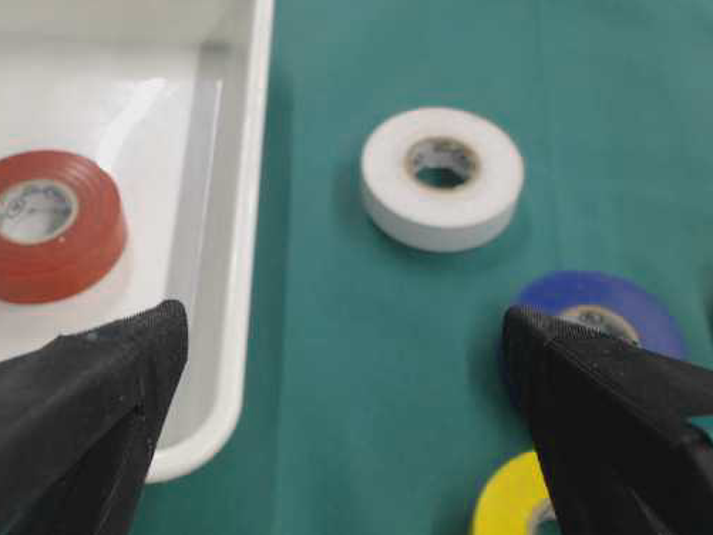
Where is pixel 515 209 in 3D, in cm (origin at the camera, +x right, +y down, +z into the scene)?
(7.6, -2.8, 43.6)

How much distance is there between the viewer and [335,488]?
346 mm

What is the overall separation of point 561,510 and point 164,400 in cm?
6.7

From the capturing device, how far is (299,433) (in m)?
0.359

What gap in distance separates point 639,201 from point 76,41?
1.004ft

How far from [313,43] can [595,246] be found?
192 millimetres

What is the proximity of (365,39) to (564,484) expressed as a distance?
15.77 inches

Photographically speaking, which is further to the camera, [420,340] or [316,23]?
[316,23]

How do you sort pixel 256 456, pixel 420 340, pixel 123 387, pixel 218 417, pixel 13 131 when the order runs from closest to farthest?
pixel 123 387 → pixel 218 417 → pixel 256 456 → pixel 420 340 → pixel 13 131

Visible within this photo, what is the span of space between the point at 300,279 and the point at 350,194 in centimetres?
5.6

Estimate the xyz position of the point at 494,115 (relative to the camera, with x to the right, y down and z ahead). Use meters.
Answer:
(0.072, -0.079, 0.474)

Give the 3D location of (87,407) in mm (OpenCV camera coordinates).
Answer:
(-34, 18, 114)

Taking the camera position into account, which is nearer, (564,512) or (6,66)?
(564,512)

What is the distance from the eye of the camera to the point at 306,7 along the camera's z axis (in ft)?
1.698

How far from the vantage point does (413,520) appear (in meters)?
0.341

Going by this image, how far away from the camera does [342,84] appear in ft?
1.578

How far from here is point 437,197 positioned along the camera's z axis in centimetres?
41.4

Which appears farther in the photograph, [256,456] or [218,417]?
[256,456]

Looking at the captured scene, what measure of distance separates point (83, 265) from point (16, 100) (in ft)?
0.420

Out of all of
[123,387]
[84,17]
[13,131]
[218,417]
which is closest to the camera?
[123,387]

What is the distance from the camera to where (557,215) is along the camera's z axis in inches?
17.16

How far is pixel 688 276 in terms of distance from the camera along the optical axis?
0.418m

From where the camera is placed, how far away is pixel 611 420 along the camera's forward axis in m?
0.117
